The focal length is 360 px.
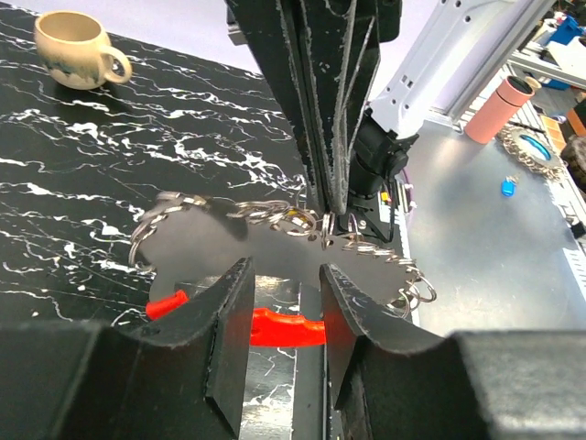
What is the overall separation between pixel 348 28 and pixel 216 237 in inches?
3.79

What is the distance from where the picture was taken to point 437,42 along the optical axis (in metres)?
0.391

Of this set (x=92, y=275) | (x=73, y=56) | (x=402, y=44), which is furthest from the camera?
(x=402, y=44)

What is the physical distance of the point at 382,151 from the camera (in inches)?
19.26

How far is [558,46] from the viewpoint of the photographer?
118.7 cm

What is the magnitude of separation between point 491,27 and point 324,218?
2.440ft

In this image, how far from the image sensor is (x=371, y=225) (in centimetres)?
55.9

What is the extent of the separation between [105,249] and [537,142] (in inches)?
37.44

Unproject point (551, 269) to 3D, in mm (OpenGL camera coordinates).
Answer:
(458, -83, -628)

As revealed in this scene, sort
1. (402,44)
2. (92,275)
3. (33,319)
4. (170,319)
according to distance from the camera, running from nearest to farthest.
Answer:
(170,319) < (33,319) < (92,275) < (402,44)

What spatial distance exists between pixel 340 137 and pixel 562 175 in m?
0.918

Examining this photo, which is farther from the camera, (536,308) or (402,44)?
(402,44)

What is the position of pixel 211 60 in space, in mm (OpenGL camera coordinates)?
(-165, 324, -710)

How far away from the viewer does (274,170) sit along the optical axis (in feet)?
1.927

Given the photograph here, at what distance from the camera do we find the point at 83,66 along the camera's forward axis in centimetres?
52.2

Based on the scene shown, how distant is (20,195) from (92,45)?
241 millimetres

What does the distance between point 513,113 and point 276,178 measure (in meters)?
0.533

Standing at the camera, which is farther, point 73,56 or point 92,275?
point 73,56

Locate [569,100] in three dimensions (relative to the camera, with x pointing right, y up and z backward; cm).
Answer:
(231.4, 103.1, -296.3)

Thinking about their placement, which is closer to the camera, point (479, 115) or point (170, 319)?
point (170, 319)

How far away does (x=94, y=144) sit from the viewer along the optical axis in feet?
1.703

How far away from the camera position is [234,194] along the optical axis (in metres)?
0.536

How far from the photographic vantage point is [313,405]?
403mm
